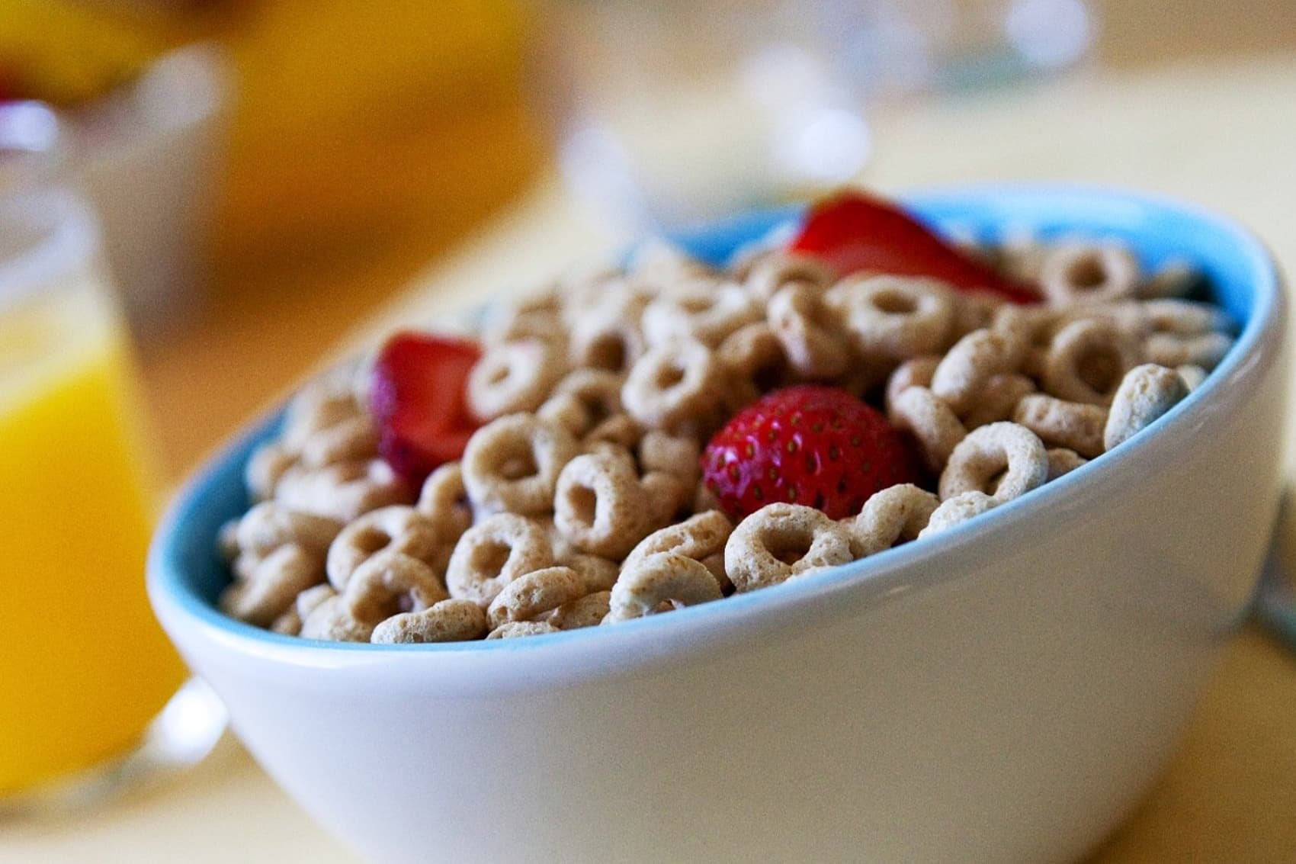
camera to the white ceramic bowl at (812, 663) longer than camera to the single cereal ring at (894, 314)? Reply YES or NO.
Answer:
NO.
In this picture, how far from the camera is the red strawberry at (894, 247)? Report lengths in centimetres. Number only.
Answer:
30.1
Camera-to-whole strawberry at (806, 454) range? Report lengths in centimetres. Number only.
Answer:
25.0
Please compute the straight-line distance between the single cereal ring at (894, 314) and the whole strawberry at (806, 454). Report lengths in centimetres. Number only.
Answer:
3.3
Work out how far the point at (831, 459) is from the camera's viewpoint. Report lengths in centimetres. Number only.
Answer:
25.1
